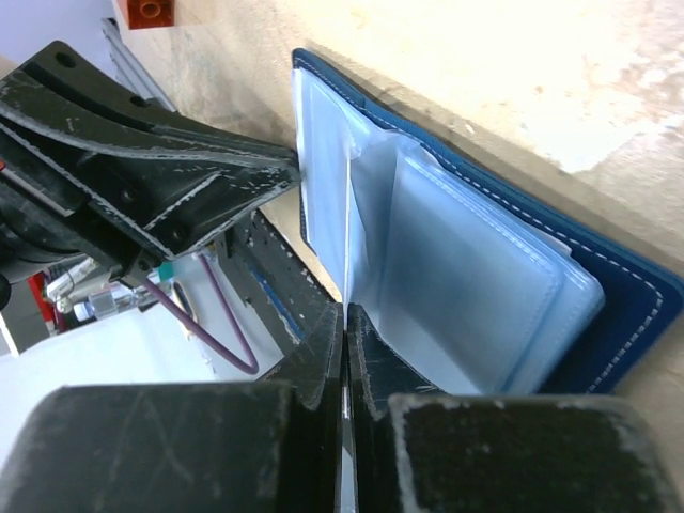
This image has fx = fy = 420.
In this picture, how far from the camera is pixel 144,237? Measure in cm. 20.1 cm
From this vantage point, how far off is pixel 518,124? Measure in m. 0.106 m
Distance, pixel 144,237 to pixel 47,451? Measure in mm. 188 mm
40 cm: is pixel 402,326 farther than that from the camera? no
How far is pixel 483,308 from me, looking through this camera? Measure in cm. 11.6 cm
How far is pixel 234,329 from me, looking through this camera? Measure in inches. 17.8 in
